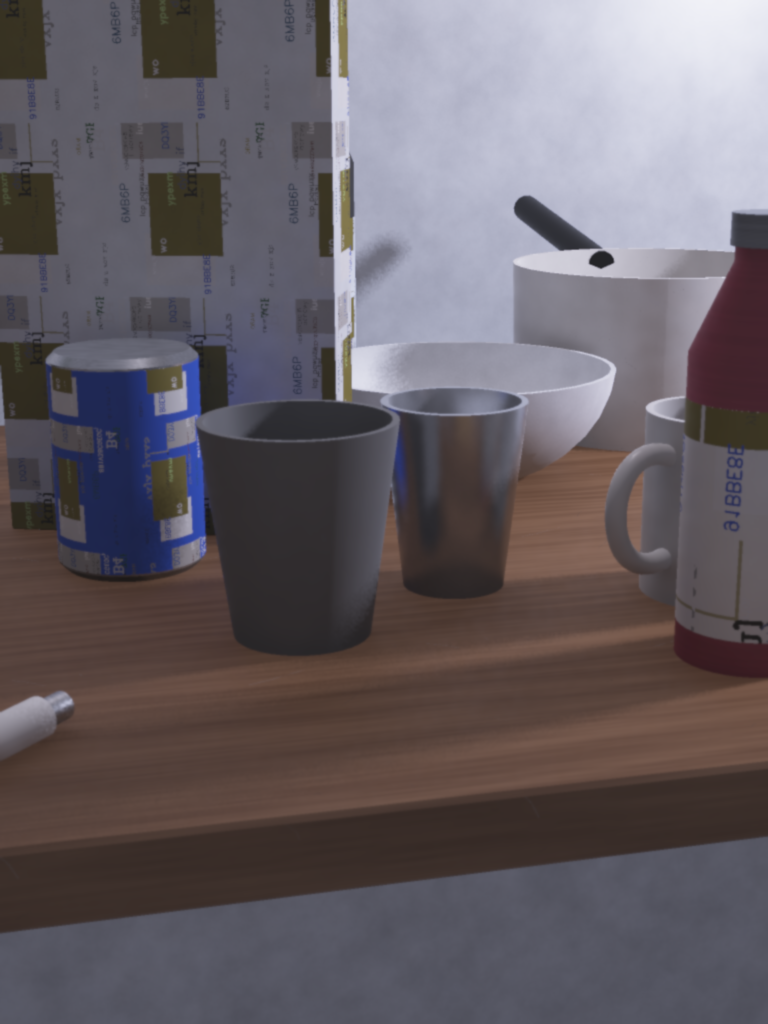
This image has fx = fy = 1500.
Figure out the depth difference between the cup @ (455, 486) and the closer plug @ (32, 721)
Use cm. Number only.
Answer: 14.4
Figure out the depth difference between the point at (115, 555) and the closer point at (311, 591)
Use cm. Number only.
Answer: 10.2
Figure out the depth difference between the point at (141, 365) and the closer point at (760, 281)
Use cm. Number only.
Answer: 12.6
Figure out the depth difference between the point at (700, 90) and the closer point at (671, 591)
Use cm. Number only.
Answer: 72.3
